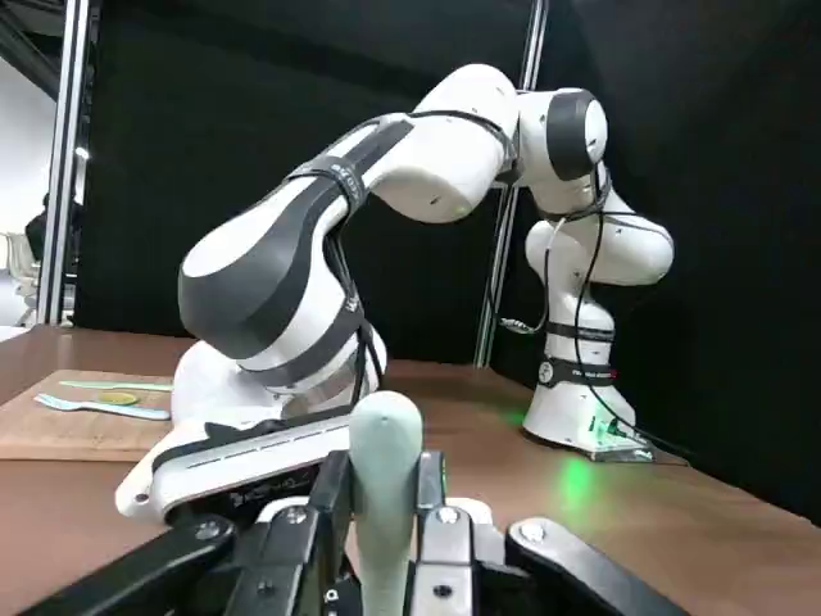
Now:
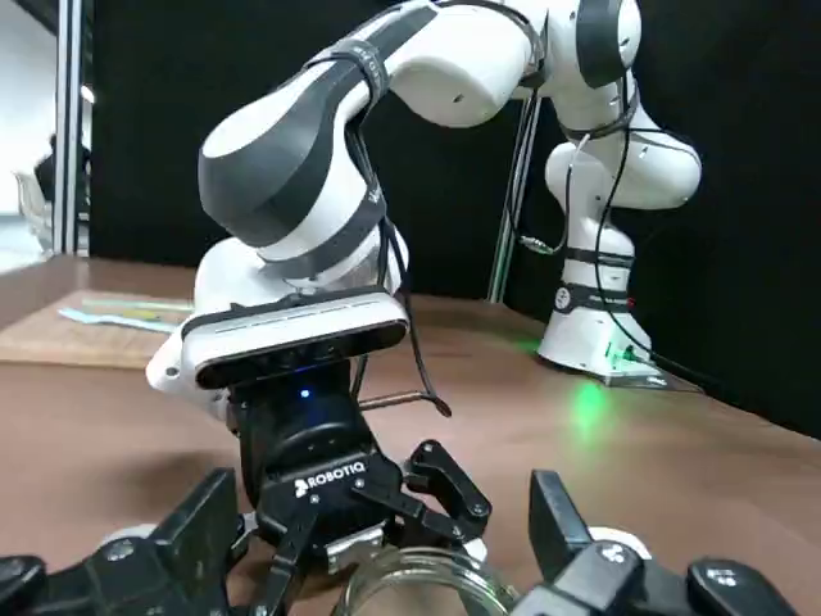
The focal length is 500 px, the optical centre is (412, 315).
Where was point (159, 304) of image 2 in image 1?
[142, 385]
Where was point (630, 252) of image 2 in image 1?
[610, 326]
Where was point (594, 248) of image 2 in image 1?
[574, 323]
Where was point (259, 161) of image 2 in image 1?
[237, 282]
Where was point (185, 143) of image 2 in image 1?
[175, 215]
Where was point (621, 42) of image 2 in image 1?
[589, 143]
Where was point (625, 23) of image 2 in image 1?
[591, 126]
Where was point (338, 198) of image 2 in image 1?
[315, 312]
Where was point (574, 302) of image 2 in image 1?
[557, 376]
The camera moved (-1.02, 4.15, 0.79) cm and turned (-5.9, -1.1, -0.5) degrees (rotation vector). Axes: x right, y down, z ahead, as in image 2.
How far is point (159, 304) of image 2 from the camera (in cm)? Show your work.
In image 1: (142, 385)
Lens distortion: small
Corrected for the turn = (142, 385) rotated by (5.9, 1.1, 0.5) degrees = (156, 330)
Shift in y = 330 - 304 = 26 px
Pixels from centre = 330 - 315 = 15 px
Depth = (focal length * move down - pixels from centre * move ahead) / shift = (500 * 4.15 - 15 * 0.79) / 26 = (2075 - 11.85) / 26 = 2063.15 / 26 = 79.4 cm
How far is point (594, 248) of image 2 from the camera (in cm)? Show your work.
In image 1: (574, 323)
Lens distortion: small
Corrected for the turn = (574, 323) rotated by (5.9, 1.1, 0.5) degrees = (585, 273)
Shift in y = 273 - 248 = 25 px
Pixels from centre = 273 - 315 = -42 px
Depth = (focal length * move down - pixels from centre * move ahead) / shift = (500 * 4.15 - (-42) * 0.79) / 25 = (2075 - (-33.18)) / 25 = 2108.18 / 25 = 84.3 cm
